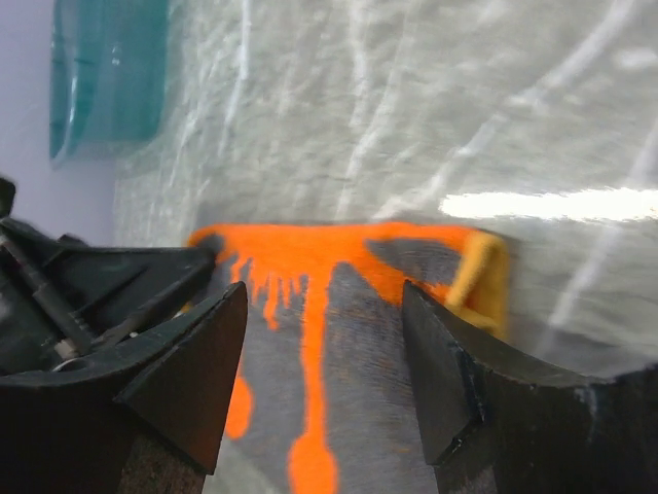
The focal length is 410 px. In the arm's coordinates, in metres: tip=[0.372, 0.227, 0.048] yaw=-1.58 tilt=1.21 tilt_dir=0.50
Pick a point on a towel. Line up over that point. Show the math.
Towel: pixel (339, 247)
Spot straight below the gripper: (375, 293)
Error right in the image: about -0.021 m
Error up in the image: about 0.020 m
Image right, in the arm's axes = (cos(yaw), sin(yaw)) = (cos(-1.58), sin(-1.58)) = (-0.009, -1.000)
Image up, in the arm's axes = (-sin(yaw), cos(yaw)) = (1.000, -0.009)
Move = error right * image right + error up * image up = -0.021 * (-0.009, -1.000) + 0.020 * (1.000, -0.009) = (0.020, 0.021) m
New position = tip + move = (0.372, 0.227) + (0.020, 0.021) = (0.392, 0.248) m
Length of the move = sqrt(0.020^2 + 0.021^2) = 0.029 m
Lined up already (within 0.02 m)? 0.029 >= 0.02, so no
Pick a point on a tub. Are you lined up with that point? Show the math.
Tub: pixel (108, 72)
Spot straight below the gripper: (375, 293)
Error right in the image: about -0.289 m
Error up in the image: about 0.193 m
Image right, in the arm's axes = (cos(yaw), sin(yaw)) = (cos(-1.58), sin(-1.58)) = (-0.009, -1.000)
Image up, in the arm's axes = (-sin(yaw), cos(yaw)) = (1.000, -0.009)
Move = error right * image right + error up * image up = -0.289 * (-0.009, -1.000) + 0.193 * (1.000, -0.009) = (0.196, 0.287) m
New position = tip + move = (0.372, 0.227) + (0.196, 0.287) = (0.568, 0.514) m
Length of the move = sqrt(0.196^2 + 0.287^2) = 0.348 m
Lined up (within 0.02 m)? 0.348 >= 0.02, so no
